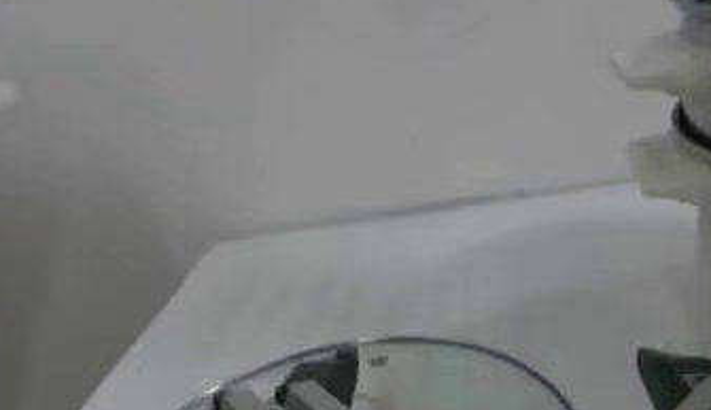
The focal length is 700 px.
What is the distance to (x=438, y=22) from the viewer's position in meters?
0.676

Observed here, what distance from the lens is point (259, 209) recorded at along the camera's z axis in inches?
30.43

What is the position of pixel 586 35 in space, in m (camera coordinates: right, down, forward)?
(0.228, -0.167, 0.661)

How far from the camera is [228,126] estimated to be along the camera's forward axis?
2.441 ft

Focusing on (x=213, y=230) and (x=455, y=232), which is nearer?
(x=455, y=232)

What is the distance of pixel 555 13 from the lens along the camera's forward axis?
2.158ft

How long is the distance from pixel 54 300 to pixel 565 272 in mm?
588

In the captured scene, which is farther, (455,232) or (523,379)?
(455,232)

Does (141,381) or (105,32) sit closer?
(141,381)

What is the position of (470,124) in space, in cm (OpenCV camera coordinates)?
(11.9, -8.3, 70.9)

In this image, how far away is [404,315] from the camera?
54.6cm

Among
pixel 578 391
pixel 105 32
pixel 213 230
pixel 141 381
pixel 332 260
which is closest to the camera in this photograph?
pixel 578 391

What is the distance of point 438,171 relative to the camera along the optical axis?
2.398 feet

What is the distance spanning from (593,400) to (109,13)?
0.579 meters

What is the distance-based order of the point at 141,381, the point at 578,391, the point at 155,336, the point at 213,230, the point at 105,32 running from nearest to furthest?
1. the point at 578,391
2. the point at 141,381
3. the point at 155,336
4. the point at 105,32
5. the point at 213,230

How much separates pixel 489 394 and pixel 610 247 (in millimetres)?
223

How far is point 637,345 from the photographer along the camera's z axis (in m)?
0.440

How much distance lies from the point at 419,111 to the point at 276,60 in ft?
0.492

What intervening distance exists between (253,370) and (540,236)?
28.0cm

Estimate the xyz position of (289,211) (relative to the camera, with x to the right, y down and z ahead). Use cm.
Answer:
(-6.7, 0.7, 76.9)

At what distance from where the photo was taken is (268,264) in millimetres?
698

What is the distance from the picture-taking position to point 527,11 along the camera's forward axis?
661mm

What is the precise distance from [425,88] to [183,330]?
1.052 ft
